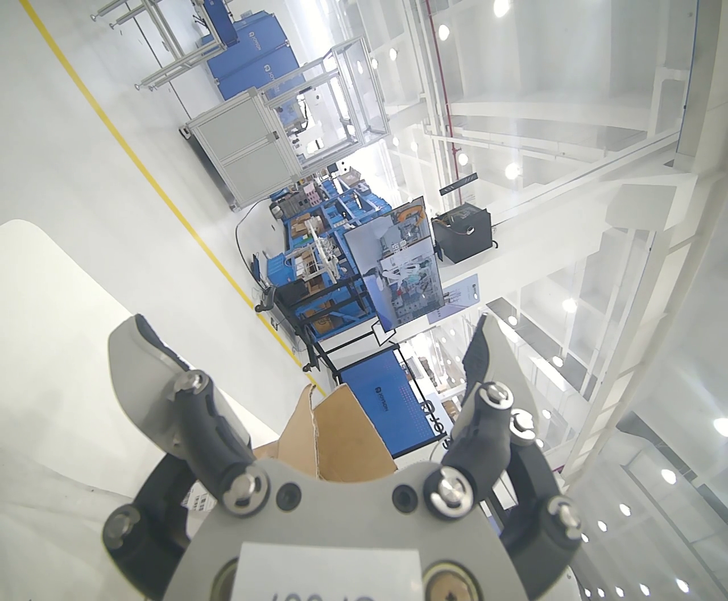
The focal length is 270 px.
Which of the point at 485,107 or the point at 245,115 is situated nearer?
the point at 245,115

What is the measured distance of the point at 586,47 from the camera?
2.758 m

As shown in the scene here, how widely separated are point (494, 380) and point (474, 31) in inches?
239.36

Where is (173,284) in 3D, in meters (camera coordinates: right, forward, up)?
(-1.046, 1.586, 0.113)

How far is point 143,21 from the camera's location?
227.1 cm

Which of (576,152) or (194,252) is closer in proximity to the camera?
(194,252)

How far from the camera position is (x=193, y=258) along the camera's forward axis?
190.6 cm

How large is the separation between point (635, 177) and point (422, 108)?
4.034 metres

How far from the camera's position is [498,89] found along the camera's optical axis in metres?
4.182

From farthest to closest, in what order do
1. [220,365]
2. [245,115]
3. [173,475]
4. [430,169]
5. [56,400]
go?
[430,169] > [245,115] > [220,365] > [56,400] > [173,475]

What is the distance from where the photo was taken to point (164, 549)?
0.221 feet

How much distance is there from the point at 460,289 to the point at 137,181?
3.171m

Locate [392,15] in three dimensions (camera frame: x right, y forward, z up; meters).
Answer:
(0.758, 4.489, 5.111)

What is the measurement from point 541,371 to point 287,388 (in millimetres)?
5296

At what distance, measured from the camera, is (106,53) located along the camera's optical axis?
1.631 m

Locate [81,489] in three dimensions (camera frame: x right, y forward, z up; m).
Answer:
(-0.278, 0.254, -0.192)

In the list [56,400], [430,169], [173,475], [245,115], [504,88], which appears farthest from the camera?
[430,169]

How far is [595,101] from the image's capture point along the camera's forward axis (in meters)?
2.933

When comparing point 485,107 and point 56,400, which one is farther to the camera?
point 485,107

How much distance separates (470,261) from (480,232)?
353 millimetres

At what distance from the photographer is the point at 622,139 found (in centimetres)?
285.2

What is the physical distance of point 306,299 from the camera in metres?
3.041

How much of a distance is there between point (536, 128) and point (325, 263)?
367.2 centimetres
